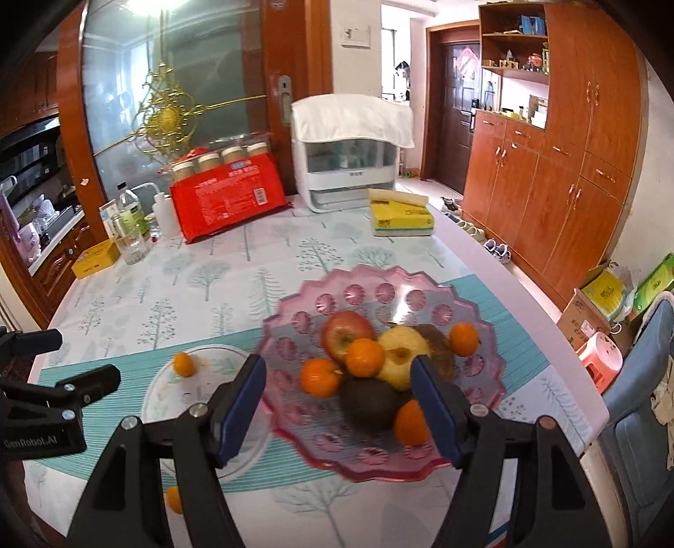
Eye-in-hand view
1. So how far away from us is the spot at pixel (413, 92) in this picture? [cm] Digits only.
247.8
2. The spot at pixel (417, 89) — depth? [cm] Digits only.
240.9
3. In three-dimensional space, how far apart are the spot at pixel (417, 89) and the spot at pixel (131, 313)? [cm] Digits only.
356.4
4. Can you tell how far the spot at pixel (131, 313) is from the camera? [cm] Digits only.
39.3
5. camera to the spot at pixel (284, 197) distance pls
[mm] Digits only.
645
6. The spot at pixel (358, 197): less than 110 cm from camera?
Yes
